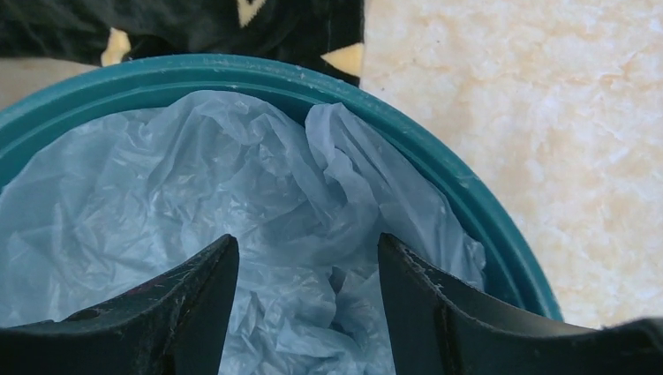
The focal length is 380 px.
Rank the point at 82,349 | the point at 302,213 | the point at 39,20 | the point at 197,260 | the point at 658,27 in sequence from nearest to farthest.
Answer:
the point at 82,349 < the point at 197,260 < the point at 302,213 < the point at 39,20 < the point at 658,27

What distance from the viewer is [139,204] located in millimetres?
163

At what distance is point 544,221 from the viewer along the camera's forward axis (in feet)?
1.293

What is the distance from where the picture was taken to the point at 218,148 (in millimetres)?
141

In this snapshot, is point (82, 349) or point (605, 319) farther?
point (605, 319)

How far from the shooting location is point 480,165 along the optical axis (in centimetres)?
40.1

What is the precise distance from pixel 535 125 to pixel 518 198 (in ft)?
0.260

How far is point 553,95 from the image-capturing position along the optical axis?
40.9 centimetres

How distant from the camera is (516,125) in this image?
15.97 inches

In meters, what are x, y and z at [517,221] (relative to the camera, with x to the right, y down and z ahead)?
(0.189, 0.035, 0.394)

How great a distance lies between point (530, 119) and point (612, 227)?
0.136 m

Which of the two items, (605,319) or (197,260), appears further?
(605,319)

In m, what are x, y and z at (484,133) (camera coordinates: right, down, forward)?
(0.159, -0.056, 0.405)

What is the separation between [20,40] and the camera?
381mm

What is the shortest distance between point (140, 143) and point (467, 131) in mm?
342

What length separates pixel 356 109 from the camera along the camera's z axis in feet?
0.408

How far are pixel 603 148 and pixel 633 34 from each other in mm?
131

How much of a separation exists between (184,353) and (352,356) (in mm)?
104

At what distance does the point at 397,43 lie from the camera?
416 mm

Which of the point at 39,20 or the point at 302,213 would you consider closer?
the point at 302,213

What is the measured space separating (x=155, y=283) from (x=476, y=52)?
41.5cm

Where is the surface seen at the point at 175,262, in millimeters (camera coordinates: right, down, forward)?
(-73, 35, 176)

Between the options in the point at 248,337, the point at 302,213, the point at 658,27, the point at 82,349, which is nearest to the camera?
the point at 82,349
